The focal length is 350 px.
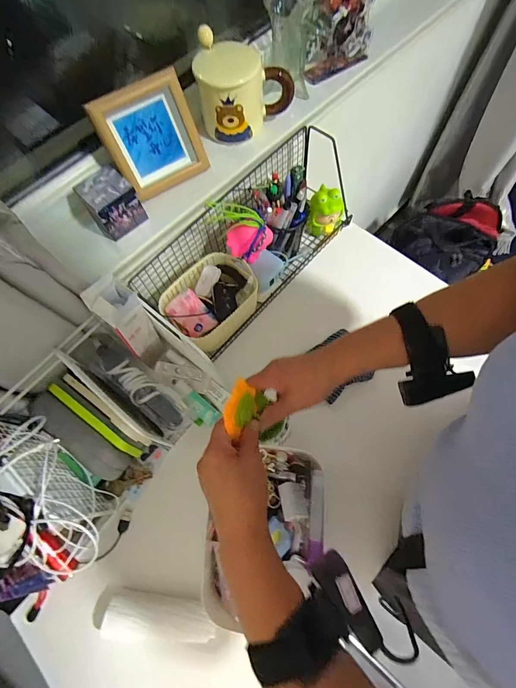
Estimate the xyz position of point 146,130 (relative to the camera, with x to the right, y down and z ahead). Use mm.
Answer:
(-145, -279, 453)

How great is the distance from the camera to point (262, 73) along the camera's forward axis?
46.8 centimetres

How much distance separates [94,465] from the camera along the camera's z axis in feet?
1.39

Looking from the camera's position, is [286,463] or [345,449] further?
[345,449]

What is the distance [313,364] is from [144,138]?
1.206 feet

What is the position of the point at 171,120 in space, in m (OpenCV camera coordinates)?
(-0.114, -0.295, 0.457)

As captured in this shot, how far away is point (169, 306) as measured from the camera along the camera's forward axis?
1.805 feet

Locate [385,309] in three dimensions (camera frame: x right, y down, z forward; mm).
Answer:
(230, -63, 625)

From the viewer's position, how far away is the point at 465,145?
1.25 m

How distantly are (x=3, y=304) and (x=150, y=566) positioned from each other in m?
0.39

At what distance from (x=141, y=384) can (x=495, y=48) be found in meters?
1.25

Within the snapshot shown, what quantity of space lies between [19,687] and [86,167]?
2.220ft

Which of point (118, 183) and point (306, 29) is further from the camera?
point (306, 29)

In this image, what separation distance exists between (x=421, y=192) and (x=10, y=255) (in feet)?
5.04

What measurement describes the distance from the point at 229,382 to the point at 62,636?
1.333 feet

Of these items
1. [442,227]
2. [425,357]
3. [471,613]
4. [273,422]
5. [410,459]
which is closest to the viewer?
[471,613]

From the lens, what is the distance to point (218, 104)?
470 millimetres

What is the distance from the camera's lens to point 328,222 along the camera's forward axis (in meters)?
0.63

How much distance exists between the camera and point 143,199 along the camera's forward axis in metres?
0.47

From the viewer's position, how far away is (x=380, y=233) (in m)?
1.55

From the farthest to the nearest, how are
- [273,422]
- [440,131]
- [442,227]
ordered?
[440,131] > [442,227] > [273,422]

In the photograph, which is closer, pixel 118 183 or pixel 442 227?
pixel 118 183

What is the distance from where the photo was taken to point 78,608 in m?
0.48
